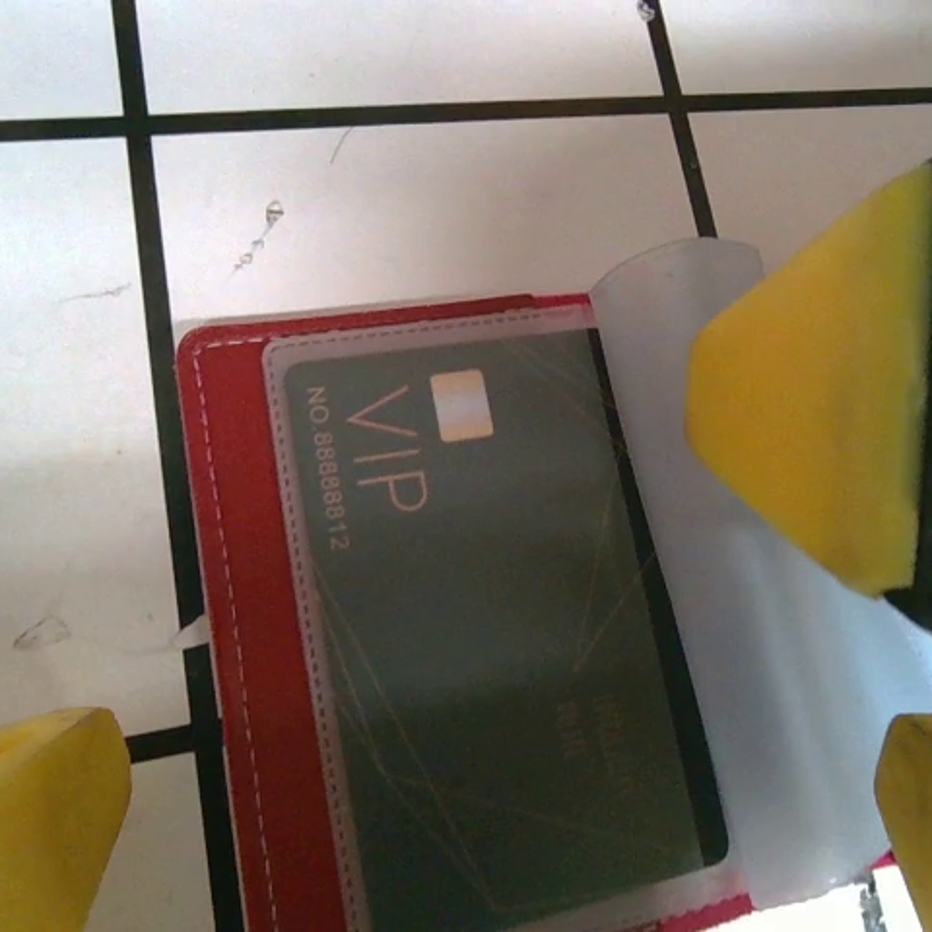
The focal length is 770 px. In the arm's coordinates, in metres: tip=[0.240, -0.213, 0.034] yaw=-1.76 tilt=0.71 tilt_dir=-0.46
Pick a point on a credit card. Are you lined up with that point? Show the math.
Credit card: pixel (527, 765)
Where the gripper would land if lowered straight down: (473, 733)
Gap right in the picture ≈ 0.008 m
Gap up in the picture ≈ -0.005 m
Picture right, in the arm's axes = (cos(yaw), sin(yaw)) = (cos(-1.76), sin(-1.76)) = (-0.188, -0.982)
Picture up, in the arm's axes = (-sin(yaw), cos(yaw)) = (0.982, -0.188)
Move = gap right × picture right + gap up × picture up = 0.008 × (-0.188, -0.982) + (-0.005) × (0.982, -0.188) = (-0.006, -0.007) m
Goal = tip + move = (0.240, -0.213) + (-0.006, -0.007) = (0.234, -0.220) m
Length of the move = √((-0.006)² + (-0.007)²) = 0.009 m
Lined up (within 0.02 m)? 0.009 < 0.02, so yes
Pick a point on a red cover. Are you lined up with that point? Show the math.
Red cover: pixel (290, 874)
Where the gripper would land if lowered straight down: (473, 733)
Gap right in the picture ≈ -0.025 m
Gap up in the picture ≈ -0.018 m
Picture right, in the arm's axes = (cos(yaw), sin(yaw)) = (cos(-1.76), sin(-1.76)) = (-0.188, -0.982)
Picture up, in the arm's axes = (-sin(yaw), cos(yaw)) = (0.982, -0.188)
Move = gap right × picture right + gap up × picture up = -0.025 × (-0.188, -0.982) + (-0.018) × (0.982, -0.188) = (-0.013, 0.028) m
Goal = tip + move = (0.240, -0.213) + (-0.013, 0.028) = (0.227, -0.185) m
Length of the move = √((-0.013)² + 0.028²) = 0.031 m
Lined up (within 0.02 m)? 0.031 ≥ 0.02, so no
